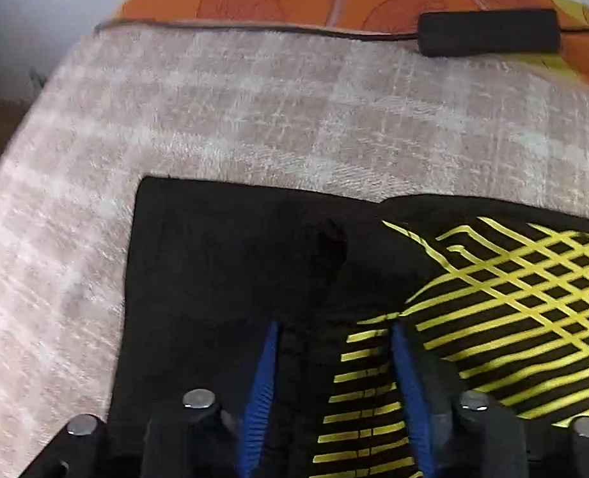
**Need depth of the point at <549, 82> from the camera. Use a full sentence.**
The z-distance from the camera to the point at <549, 82> is 7.0in.

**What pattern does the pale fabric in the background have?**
A plaid or checked pattern

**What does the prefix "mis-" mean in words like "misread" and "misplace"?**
It means wrongly or badly.

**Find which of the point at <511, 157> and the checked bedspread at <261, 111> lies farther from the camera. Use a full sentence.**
Of the point at <511, 157> and the checked bedspread at <261, 111>, the more remote from the camera is the checked bedspread at <261, 111>.

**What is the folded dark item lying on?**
It is lying on a pale, fuzzy blanket or similar fabric.

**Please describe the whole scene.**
A folded black cloth item with yellow lines on its right side lies on a pale checked fabric. A gripper with blue strips on its fingers reaches in from the bottom edge. At the top, a dark cable with a thick black block on it runs in front of an orange patterned material.

